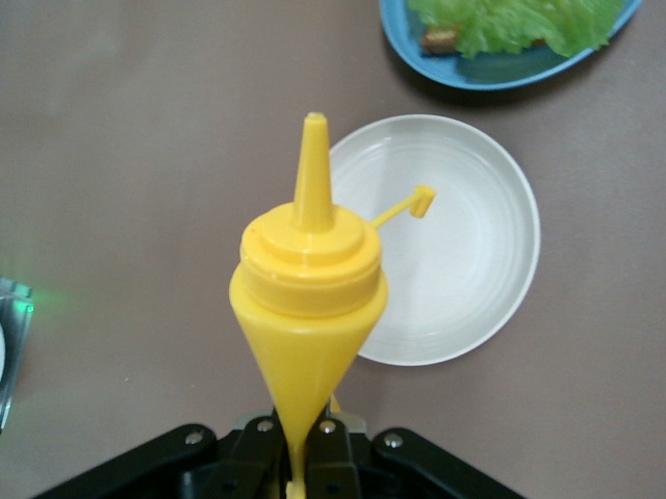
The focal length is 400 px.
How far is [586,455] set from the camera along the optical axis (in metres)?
0.277

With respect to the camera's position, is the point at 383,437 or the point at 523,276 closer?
the point at 383,437

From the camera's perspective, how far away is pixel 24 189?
56.9 cm

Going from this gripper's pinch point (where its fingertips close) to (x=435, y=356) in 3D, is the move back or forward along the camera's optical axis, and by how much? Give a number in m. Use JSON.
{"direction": "forward", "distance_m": 0.138}

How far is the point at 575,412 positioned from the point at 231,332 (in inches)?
11.89

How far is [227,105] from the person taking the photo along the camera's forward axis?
43.6 centimetres

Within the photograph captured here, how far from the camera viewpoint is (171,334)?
17.08 inches

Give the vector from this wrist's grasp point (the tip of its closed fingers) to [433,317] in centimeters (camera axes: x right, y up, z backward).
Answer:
(8.9, 0.7, -15.7)

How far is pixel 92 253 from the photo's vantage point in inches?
19.61

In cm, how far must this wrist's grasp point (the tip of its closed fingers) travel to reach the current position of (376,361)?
18.8

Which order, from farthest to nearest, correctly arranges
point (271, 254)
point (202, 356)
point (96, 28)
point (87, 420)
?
point (96, 28) > point (87, 420) > point (202, 356) > point (271, 254)

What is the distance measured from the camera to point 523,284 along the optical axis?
28.2 cm

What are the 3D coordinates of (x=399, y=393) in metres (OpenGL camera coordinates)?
(0.052, -0.118, -0.332)

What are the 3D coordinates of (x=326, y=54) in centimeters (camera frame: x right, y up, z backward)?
(-0.9, 19.4, -39.4)

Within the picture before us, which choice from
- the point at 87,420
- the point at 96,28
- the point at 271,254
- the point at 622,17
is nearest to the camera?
the point at 271,254

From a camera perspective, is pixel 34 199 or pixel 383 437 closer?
pixel 383 437

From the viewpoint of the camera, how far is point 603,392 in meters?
0.278

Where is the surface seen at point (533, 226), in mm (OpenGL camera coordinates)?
(140, 18, -285)

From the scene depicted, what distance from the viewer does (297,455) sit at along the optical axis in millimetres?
121

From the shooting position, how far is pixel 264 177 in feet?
1.337

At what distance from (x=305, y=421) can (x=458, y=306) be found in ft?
0.732

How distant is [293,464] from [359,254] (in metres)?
0.070

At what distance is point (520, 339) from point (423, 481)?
0.783 feet

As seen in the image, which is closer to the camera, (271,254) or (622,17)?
(271,254)

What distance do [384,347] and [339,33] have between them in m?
0.300

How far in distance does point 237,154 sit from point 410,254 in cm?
21.5

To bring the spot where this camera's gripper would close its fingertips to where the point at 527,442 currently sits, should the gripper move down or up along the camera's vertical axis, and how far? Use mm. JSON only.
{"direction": "down", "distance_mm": 80}
